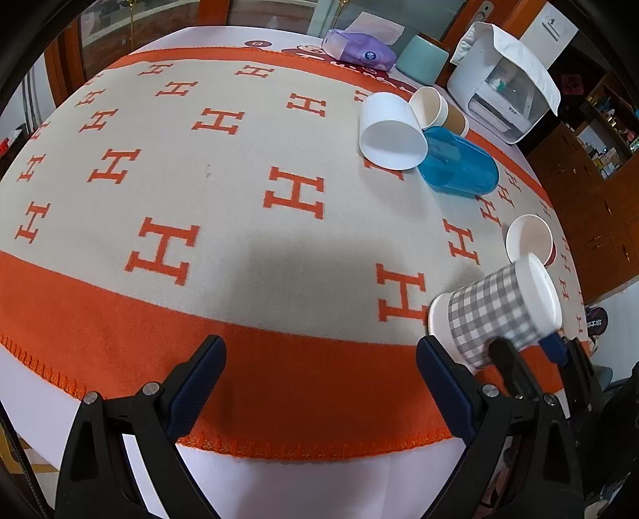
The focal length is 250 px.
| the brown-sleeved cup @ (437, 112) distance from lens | 249mm. |
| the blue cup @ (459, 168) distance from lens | 201mm. |
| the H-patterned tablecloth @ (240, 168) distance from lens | 177mm. |
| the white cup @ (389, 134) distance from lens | 191mm. |
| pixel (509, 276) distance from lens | 111mm. |
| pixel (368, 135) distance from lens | 196mm. |
